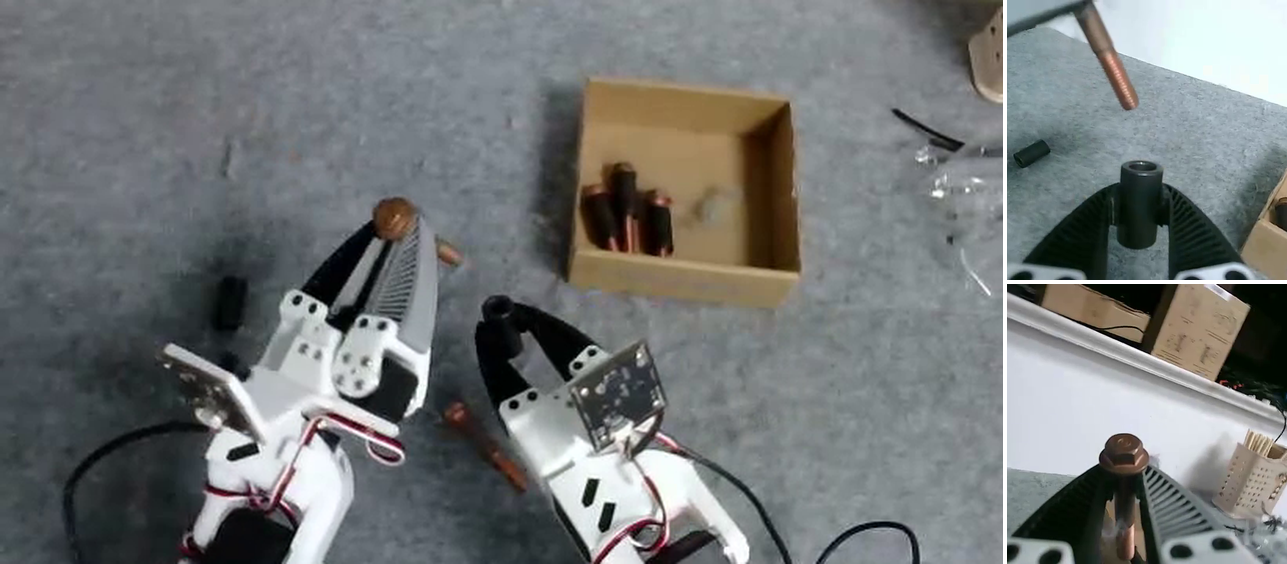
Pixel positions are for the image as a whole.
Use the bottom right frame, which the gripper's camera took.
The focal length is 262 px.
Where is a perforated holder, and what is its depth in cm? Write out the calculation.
Location: (1255, 480)
Endpoints: (1228, 468), (1281, 492)
Span in pixels = sqrt((1281 - 1228)**2 + (492 - 468)**2) = 58 px
Real span ~ 13.8 cm
Depth = focal length * real span / span in pixels = 262 * 13.8 / 58 = 62.3 cm
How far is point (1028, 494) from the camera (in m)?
0.406
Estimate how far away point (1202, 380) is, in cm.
54.6
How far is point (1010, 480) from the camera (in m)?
0.425
